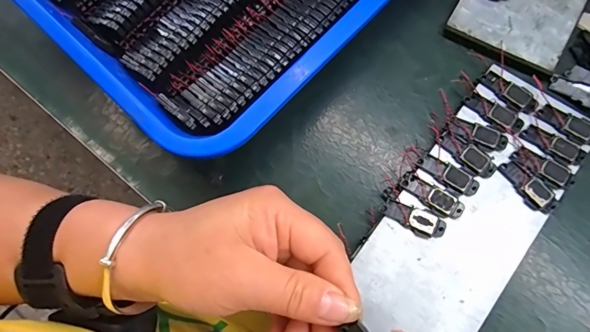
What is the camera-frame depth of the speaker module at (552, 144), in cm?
24.3
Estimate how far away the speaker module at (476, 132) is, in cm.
24.8
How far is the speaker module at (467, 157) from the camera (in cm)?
24.5
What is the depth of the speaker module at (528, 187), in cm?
23.8
